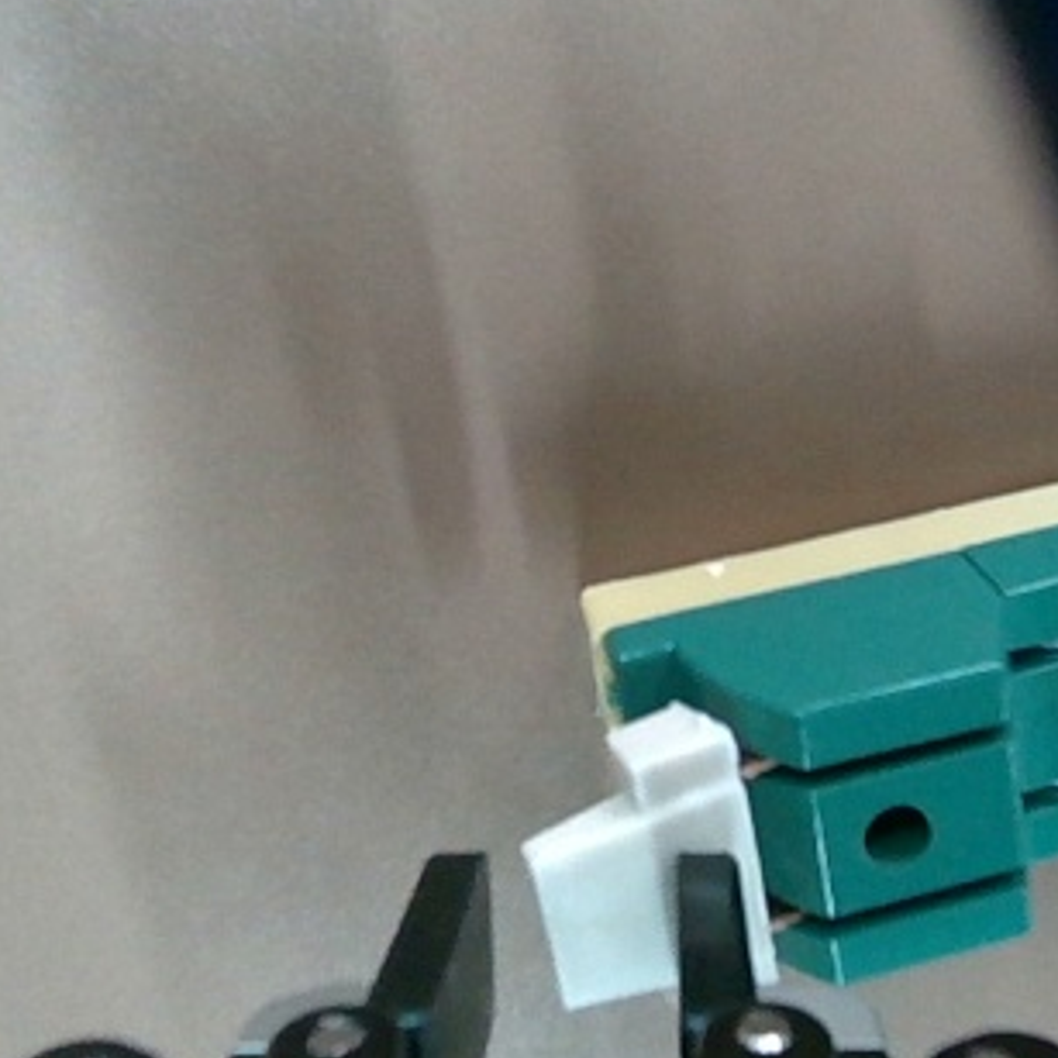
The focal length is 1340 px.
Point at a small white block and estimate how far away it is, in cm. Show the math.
Location: (601, 870)
Edge pixels: (616, 730), (668, 987)
Apparent size = √((668 - 616)² + (987 - 730)²) = 262 px
Real size ≈ 3.2 cm
Depth = focal length · real size / apparent size = 1340 · 3.2 / 262 = 16.4 cm
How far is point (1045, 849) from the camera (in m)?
0.19
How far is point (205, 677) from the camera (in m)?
0.19
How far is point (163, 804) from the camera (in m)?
0.19
